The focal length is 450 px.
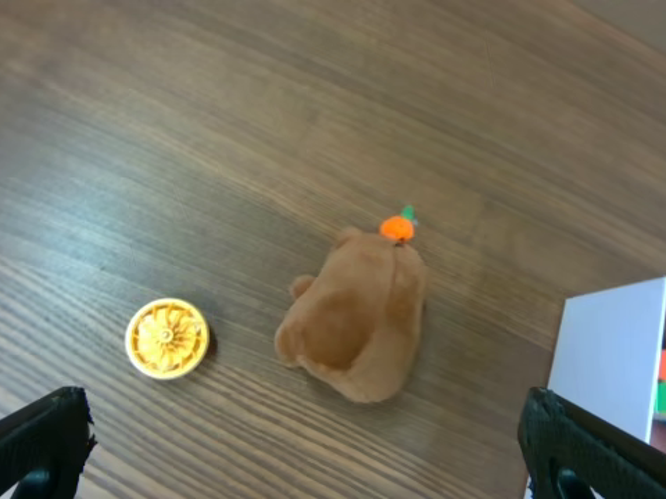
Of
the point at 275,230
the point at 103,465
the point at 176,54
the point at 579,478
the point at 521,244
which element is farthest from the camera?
the point at 521,244

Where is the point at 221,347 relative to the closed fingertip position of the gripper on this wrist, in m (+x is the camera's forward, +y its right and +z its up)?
(0.215, -0.072, -0.034)

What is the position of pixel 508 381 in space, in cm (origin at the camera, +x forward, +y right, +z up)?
(36.0, 13.7, -10.4)

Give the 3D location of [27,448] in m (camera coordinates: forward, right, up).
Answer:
(0.071, -0.051, -0.033)

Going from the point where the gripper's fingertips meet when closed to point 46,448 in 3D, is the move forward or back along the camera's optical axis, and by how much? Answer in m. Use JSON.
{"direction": "back", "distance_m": 0.018}

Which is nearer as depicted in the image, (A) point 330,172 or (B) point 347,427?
(B) point 347,427

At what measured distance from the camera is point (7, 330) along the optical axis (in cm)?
27.8

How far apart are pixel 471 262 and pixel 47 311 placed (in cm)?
32.0

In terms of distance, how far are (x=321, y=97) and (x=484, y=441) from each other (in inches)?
12.05

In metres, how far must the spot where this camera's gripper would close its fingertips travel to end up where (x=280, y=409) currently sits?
0.230

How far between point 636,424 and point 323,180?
262mm

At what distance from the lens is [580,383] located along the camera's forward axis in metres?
0.329

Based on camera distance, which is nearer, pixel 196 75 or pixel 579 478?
pixel 579 478

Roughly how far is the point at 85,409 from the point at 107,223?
0.253m

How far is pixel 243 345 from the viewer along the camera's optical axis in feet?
1.032

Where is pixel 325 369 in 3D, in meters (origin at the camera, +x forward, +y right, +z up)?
(0.260, -0.005, -0.069)

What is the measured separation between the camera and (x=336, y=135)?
384 mm

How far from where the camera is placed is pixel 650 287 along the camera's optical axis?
314mm

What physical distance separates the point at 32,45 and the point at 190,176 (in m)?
0.164

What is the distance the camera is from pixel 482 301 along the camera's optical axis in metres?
0.374

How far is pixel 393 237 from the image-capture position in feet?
1.023

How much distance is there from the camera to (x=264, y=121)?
0.370 m

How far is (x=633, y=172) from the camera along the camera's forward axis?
461 millimetres

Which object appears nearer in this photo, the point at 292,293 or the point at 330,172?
the point at 292,293

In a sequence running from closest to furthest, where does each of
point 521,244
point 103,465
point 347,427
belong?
point 103,465
point 347,427
point 521,244

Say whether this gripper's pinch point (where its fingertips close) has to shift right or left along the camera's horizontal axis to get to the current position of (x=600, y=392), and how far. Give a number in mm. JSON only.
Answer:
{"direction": "right", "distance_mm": 184}

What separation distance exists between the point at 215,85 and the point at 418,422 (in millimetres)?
309
